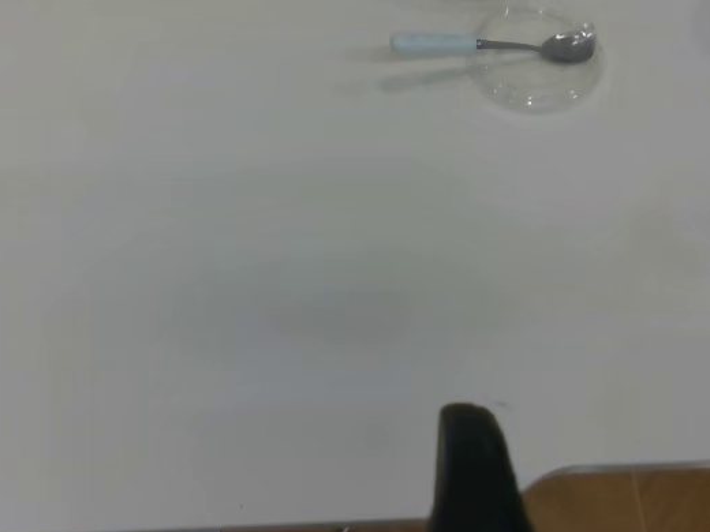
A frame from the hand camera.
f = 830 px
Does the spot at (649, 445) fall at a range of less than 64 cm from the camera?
Yes.
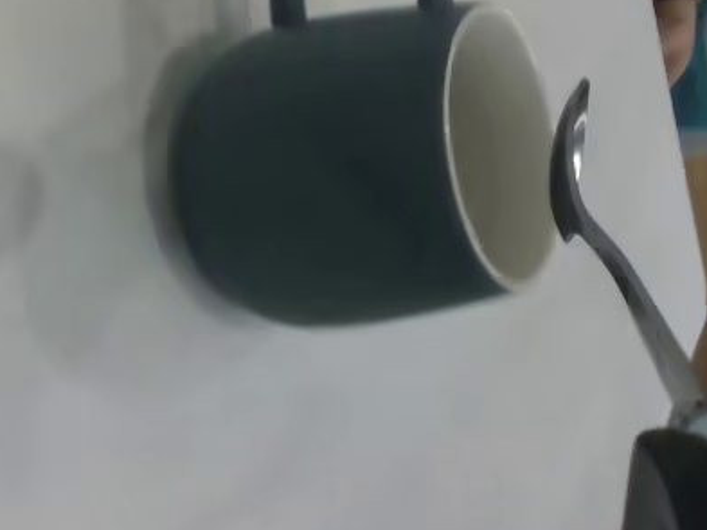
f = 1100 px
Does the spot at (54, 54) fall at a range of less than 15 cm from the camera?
No.
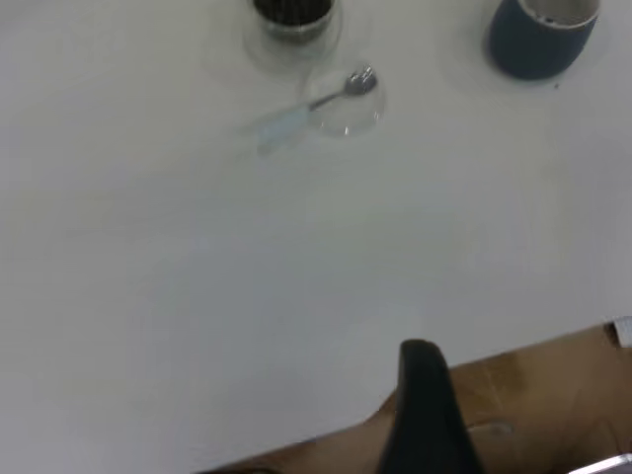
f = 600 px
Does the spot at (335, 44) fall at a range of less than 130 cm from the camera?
Yes.
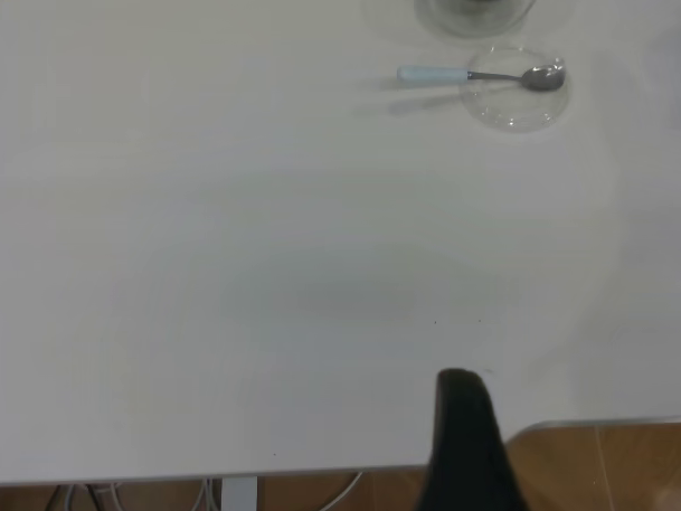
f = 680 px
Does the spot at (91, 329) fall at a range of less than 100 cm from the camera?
Yes.
